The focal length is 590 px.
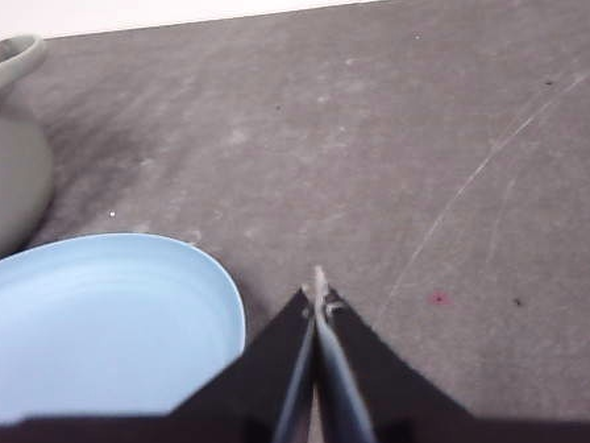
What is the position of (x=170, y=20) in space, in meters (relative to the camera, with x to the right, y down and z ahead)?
(-0.166, -0.269, 0.788)

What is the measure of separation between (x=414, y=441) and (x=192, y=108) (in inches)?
20.11

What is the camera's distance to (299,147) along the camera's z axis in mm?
448

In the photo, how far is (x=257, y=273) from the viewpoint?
339mm

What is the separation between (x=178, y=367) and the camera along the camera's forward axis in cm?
28.4

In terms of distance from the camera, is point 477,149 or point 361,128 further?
point 361,128

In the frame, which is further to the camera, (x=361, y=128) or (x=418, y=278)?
(x=361, y=128)

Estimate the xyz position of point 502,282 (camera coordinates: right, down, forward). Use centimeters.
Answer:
(10.4, 3.1, 29.7)

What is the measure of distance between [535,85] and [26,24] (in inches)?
27.13

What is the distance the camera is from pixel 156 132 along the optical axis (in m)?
0.52

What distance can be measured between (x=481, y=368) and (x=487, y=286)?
51 millimetres

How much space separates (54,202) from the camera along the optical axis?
44.5 cm

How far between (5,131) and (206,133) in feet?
0.56

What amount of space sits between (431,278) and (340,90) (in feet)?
0.85

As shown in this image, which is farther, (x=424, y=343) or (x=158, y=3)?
(x=158, y=3)

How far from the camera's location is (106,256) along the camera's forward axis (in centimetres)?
34.8

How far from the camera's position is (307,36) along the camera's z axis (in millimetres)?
651

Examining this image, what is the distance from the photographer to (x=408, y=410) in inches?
3.20

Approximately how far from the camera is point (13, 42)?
375mm

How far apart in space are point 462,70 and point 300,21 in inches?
10.37

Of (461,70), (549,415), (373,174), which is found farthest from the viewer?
(461,70)

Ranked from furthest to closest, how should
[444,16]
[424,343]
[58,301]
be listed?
1. [444,16]
2. [58,301]
3. [424,343]

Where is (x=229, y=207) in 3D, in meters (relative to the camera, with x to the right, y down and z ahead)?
(-0.044, -0.009, 0.399)
